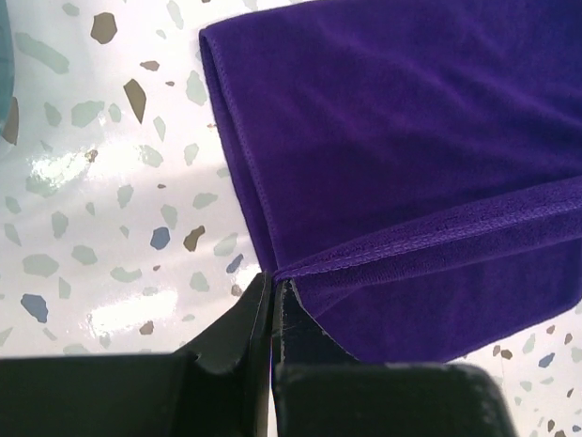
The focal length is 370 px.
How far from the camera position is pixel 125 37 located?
0.747ft

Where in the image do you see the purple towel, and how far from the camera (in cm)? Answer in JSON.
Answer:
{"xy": [410, 132], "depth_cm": 26.3}

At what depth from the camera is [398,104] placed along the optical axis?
10.18 inches

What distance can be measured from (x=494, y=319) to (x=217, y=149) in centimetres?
26.9

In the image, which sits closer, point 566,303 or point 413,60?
point 413,60

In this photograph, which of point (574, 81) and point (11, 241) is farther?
point (574, 81)

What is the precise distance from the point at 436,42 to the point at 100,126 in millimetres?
234

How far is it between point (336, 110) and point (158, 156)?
0.124m

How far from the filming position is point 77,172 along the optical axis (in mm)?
231

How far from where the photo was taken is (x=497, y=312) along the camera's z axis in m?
0.310

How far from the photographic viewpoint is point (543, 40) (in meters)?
0.274

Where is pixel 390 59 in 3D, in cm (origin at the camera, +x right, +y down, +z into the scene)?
(6.9, -11.0, 25.3)

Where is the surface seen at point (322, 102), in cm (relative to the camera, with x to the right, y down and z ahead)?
(2.1, -7.8, 24.9)

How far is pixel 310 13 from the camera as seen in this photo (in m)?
0.240

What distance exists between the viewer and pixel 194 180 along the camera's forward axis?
248mm

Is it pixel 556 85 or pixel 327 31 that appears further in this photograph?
pixel 556 85

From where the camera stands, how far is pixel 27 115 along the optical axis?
22.1 centimetres
